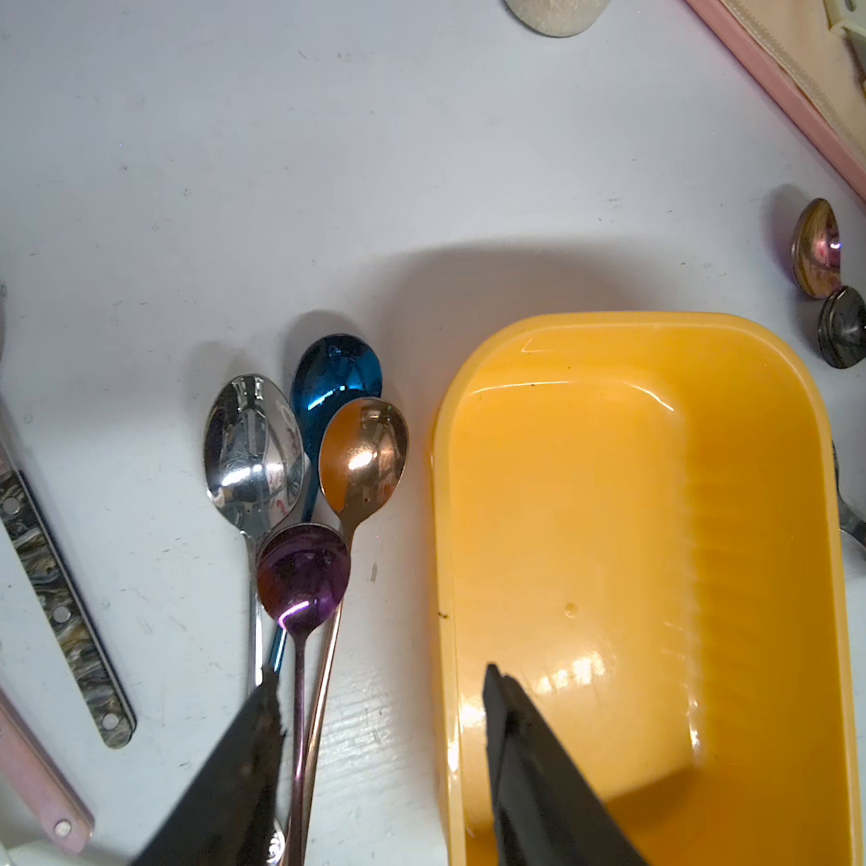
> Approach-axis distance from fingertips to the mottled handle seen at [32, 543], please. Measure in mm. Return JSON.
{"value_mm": 94}
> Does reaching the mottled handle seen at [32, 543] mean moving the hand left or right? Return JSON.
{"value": "left"}
